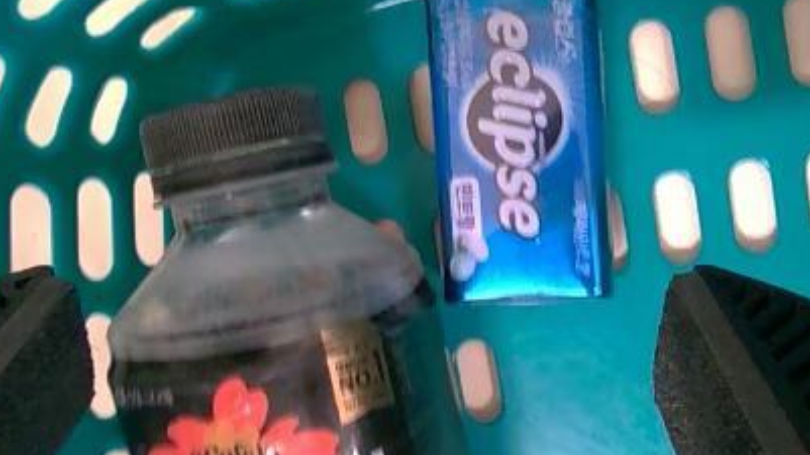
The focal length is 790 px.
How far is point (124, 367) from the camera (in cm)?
15.9
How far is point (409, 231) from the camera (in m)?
0.209
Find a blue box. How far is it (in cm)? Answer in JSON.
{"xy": [512, 25], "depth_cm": 17.7}
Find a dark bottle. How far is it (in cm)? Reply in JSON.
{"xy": [281, 383], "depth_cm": 14.8}
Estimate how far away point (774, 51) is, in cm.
18.9
